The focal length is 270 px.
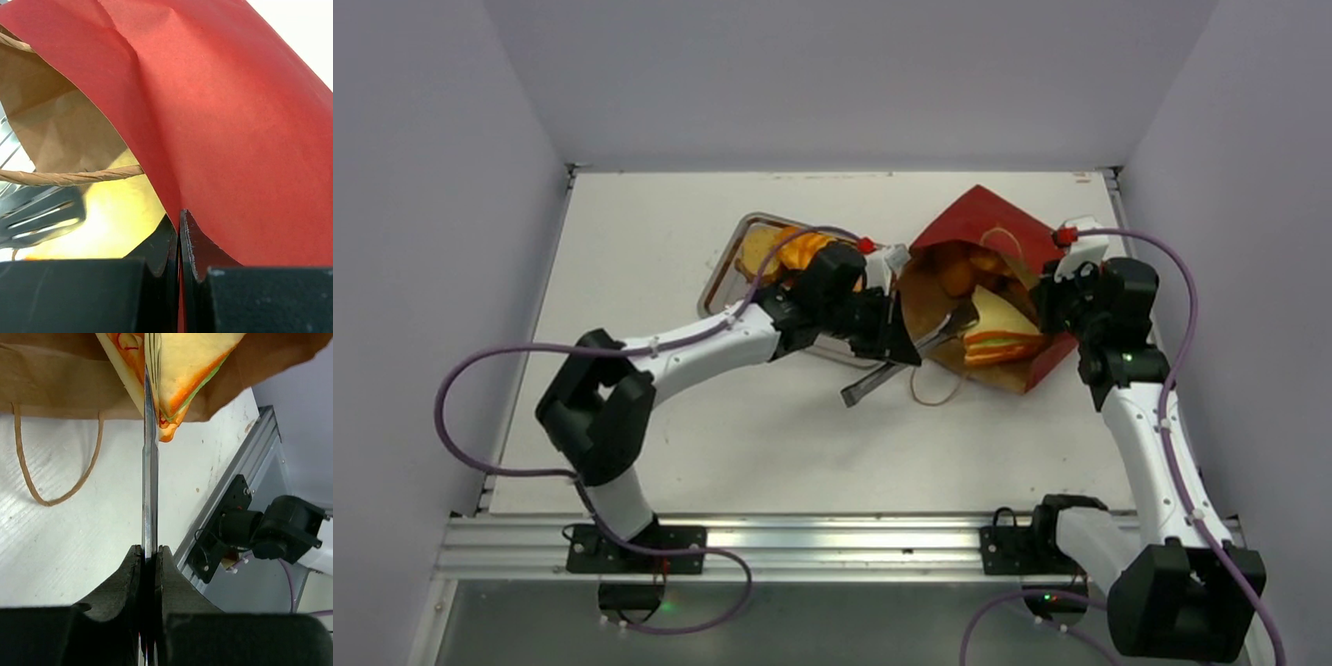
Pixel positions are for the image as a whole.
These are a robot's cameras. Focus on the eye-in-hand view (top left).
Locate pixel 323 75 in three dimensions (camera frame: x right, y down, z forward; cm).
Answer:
(22.8, -13.1, 38.3)

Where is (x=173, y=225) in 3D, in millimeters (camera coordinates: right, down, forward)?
(3, 26, 119)

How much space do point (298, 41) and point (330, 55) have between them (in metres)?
0.051

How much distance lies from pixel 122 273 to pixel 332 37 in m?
0.496

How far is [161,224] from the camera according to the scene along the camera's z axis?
12.1 centimetres

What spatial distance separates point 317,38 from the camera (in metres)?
0.402

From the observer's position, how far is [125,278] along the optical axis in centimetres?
3.3

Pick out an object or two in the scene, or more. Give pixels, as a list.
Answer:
- paper bag (266, 139)

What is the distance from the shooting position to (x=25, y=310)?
3.1 centimetres

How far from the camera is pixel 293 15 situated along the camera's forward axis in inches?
16.44

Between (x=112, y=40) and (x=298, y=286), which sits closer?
(x=298, y=286)

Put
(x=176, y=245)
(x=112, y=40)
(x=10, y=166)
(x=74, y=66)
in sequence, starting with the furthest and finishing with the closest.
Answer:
(x=10, y=166), (x=112, y=40), (x=74, y=66), (x=176, y=245)

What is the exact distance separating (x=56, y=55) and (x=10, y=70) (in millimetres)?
116

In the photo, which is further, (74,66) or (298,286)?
(74,66)

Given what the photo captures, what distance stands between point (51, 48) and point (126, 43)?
5.0 centimetres

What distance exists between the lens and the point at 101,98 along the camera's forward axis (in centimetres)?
13.0

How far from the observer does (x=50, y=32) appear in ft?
0.468

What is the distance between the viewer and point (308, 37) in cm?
40.4
